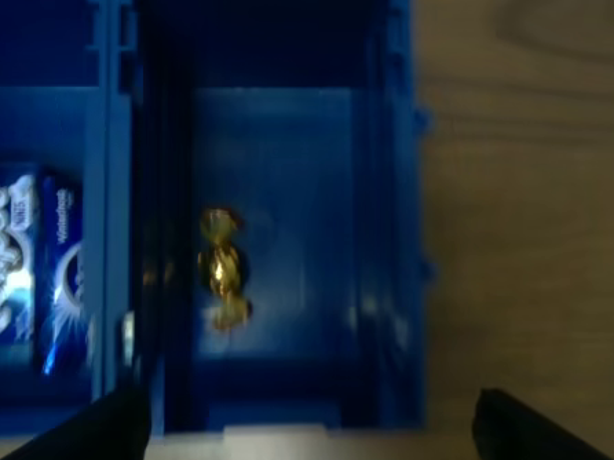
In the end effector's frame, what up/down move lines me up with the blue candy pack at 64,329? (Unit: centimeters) 4.2 centimeters down.
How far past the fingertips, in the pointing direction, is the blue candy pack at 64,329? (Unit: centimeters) Approximately 7.1 centimeters.
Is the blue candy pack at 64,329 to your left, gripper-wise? Yes.
